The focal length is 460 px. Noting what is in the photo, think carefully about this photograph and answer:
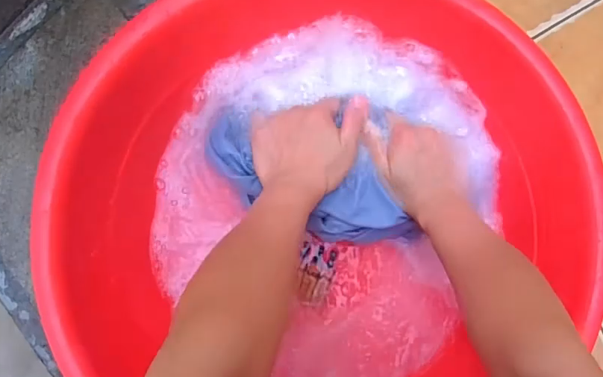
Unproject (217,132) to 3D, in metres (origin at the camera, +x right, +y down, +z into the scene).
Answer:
(-0.083, -0.058, 0.455)

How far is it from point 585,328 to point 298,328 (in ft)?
0.951

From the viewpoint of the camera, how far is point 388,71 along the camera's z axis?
0.428m

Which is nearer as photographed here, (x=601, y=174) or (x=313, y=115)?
(x=601, y=174)

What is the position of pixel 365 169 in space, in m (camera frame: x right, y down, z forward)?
(0.060, -0.018, 0.432)

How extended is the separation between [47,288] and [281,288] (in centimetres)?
19.2

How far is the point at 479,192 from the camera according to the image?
464mm

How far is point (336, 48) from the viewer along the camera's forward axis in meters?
0.426

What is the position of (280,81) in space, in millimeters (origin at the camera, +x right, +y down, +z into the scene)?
(-20, -107, 443)

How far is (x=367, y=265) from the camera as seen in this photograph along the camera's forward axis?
0.472m

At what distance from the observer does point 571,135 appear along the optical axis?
0.350 metres

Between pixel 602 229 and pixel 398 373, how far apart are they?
0.867 feet

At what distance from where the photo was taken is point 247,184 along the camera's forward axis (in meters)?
0.448

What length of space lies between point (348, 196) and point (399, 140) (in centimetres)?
7.3

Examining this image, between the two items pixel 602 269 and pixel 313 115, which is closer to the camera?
pixel 602 269

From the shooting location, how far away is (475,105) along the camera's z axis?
0.428m

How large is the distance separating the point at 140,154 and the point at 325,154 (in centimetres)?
17.5

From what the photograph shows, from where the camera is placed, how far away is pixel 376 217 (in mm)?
434

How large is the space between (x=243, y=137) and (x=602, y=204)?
34.0cm

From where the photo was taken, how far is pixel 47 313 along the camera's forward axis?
0.317m
